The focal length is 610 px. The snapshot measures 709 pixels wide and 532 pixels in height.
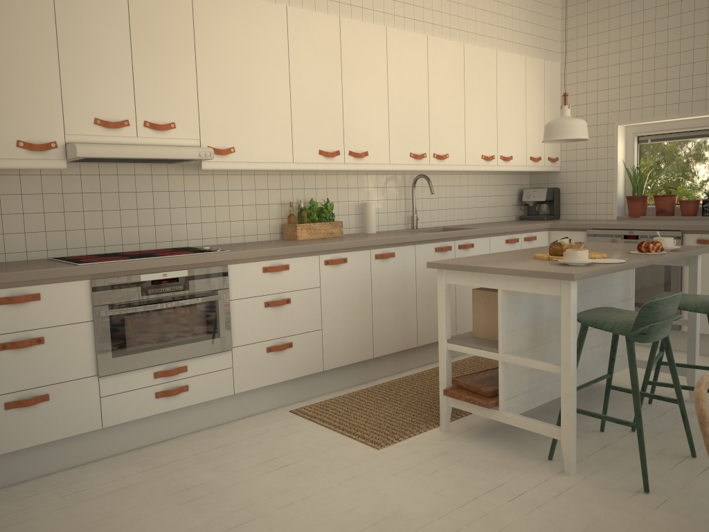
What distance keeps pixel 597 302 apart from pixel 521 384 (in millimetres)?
765

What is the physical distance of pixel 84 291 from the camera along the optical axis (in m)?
2.75

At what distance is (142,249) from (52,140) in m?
0.83

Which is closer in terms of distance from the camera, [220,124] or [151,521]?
[151,521]

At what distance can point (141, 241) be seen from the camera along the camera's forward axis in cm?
347

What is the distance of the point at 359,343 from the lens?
3833 mm

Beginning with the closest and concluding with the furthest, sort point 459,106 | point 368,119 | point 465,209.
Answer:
point 368,119
point 459,106
point 465,209

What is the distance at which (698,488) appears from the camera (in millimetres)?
2435

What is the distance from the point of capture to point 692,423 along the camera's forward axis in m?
3.10

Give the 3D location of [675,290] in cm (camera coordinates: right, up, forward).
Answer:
(228, -21, 437)

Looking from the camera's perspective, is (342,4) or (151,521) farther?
(342,4)

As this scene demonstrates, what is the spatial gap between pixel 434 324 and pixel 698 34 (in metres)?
2.98

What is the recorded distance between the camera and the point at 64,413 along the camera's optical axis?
2.72 meters

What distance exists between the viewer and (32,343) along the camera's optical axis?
2619mm

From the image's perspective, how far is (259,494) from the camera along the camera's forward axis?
2501 millimetres

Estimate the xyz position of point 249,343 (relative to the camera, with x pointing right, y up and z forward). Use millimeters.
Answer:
(-567, -442, 3318)

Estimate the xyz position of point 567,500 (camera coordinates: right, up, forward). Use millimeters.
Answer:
(823, -924, 2375)

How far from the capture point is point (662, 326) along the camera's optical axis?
2521 mm

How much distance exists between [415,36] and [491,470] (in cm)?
299

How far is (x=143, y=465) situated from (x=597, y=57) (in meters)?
4.72

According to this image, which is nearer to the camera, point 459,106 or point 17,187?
point 17,187

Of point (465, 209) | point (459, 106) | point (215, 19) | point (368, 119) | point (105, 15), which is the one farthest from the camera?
point (465, 209)

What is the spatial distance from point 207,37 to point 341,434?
2.21m
